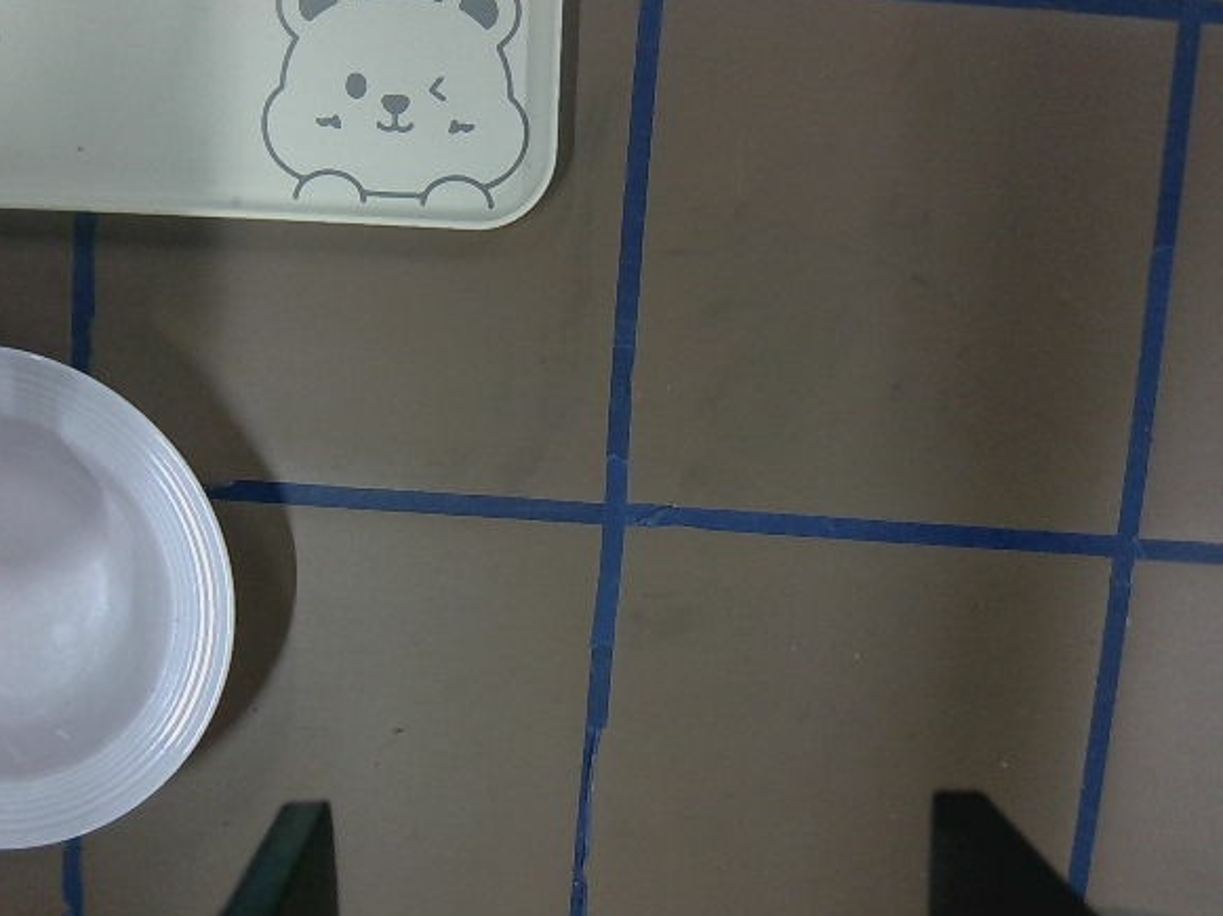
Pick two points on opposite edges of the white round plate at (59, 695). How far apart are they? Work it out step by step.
True size ≈ 21.5 cm
Edges: (54, 363), (54, 841)
Size in the image = 841 - 363 = 478 px
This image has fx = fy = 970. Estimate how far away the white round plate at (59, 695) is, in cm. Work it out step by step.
Distance from the camera = focal length · true size / size in the image = 970 · 21.5 / 478 = 43.6 cm
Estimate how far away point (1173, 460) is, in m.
0.44
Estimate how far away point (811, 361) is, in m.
0.44
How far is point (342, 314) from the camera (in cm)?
43.6
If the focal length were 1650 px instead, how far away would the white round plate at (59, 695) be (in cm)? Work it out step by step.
Distance from the camera = focal length · true size / size in the image = 1650 · 21.5 / 478 = 74.2 cm
